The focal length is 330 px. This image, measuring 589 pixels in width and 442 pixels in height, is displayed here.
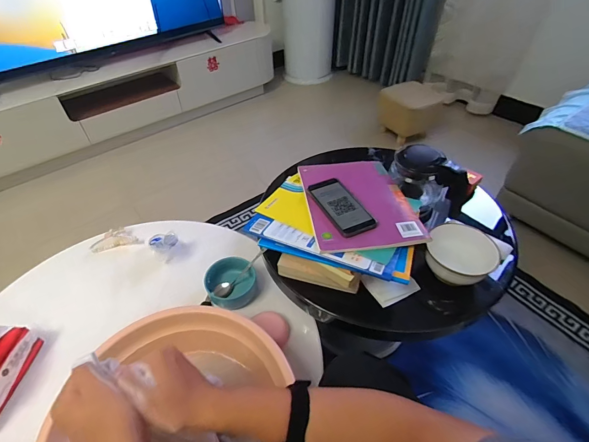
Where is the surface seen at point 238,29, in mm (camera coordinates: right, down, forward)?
(-388, -1293, 2214)

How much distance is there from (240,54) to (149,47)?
55.1 centimetres

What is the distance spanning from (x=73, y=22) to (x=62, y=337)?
1681mm

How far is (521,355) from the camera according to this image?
3.496 feet

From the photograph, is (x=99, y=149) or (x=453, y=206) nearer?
(x=453, y=206)

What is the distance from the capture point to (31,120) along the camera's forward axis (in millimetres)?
1586

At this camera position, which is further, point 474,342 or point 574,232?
point 574,232

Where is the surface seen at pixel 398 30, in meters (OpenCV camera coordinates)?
(0.648, -1.195, 2.107)

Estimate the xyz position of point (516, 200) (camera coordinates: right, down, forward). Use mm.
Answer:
(899, -83, 1384)

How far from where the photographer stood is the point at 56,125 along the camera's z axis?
1.67m

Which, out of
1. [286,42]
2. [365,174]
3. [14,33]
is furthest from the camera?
[286,42]

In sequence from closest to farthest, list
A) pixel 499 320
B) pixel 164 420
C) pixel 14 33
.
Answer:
1. pixel 164 420
2. pixel 499 320
3. pixel 14 33

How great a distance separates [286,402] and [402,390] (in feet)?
0.66

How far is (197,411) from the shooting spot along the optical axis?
1.156 feet

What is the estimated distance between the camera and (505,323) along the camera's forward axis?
1152mm

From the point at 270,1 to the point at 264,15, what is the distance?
0.366 feet

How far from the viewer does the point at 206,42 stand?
6.702 feet

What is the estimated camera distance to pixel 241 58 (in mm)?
2122

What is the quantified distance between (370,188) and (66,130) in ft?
5.74

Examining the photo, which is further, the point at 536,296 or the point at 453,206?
the point at 536,296

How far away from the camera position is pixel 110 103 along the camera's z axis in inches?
70.88

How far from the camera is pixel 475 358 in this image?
106.4cm

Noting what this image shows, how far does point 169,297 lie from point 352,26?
230.6 centimetres
